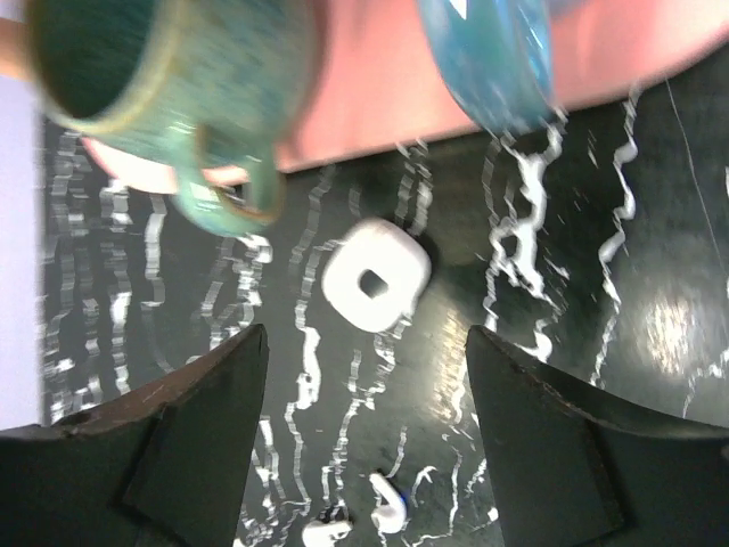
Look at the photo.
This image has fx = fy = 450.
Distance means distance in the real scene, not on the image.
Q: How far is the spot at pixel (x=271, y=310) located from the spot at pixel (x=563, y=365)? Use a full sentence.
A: The direct distance between the spot at pixel (x=271, y=310) and the spot at pixel (x=563, y=365) works out to 16.8 centimetres.
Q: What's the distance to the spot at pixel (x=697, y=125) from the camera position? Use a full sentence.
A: The spot at pixel (x=697, y=125) has a depth from the camera of 17.3 centimetres.
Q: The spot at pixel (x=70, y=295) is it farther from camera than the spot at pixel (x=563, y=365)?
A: Yes
